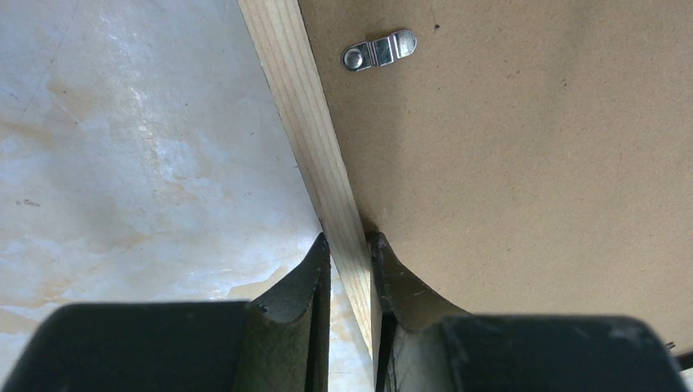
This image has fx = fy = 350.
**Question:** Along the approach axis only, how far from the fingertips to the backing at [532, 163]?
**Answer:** 26 mm.

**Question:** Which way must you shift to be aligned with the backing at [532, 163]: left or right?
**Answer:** Right.

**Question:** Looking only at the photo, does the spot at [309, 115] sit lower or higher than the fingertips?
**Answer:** Higher.

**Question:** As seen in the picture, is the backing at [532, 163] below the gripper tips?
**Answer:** No.

